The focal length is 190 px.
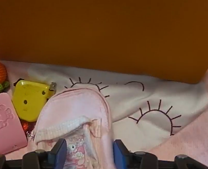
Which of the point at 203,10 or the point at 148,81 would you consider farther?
the point at 148,81

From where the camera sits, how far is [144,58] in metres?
0.178

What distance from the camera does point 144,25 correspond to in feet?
0.470

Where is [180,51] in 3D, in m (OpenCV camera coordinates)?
(0.067, -0.029, 0.160)

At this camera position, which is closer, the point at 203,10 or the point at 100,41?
the point at 203,10

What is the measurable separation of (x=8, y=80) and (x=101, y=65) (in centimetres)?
11.8

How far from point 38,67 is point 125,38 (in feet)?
0.372

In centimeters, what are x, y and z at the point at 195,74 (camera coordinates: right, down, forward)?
(9.2, -1.1, 17.9)

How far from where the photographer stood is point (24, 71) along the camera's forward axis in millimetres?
219

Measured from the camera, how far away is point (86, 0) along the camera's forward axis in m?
0.133

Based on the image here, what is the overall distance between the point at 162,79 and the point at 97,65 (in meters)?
0.071

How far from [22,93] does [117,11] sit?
0.133 metres

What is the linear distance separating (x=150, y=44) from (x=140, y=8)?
3.8cm

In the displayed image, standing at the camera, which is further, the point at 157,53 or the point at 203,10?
the point at 157,53

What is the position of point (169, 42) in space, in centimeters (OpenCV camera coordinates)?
(5.5, -3.5, 15.4)

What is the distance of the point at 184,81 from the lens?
19.3 centimetres

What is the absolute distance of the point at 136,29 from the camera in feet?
0.488

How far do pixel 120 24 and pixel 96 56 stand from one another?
51 millimetres

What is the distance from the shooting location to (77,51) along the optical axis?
188 millimetres

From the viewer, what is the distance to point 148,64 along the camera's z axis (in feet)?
0.606

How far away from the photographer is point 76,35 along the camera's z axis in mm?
168
